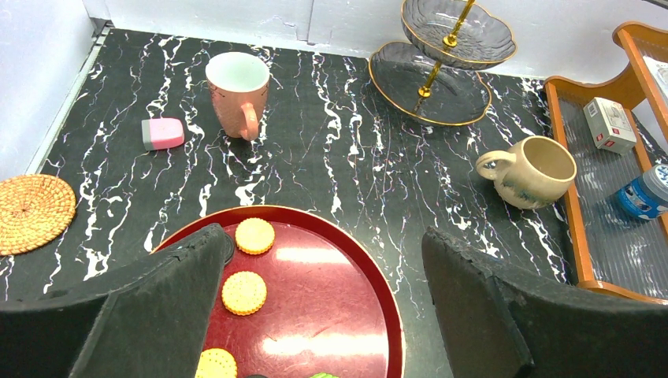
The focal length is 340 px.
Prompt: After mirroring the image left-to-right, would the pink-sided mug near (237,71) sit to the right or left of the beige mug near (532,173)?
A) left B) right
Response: B)

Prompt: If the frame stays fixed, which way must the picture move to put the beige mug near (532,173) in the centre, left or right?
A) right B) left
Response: B)

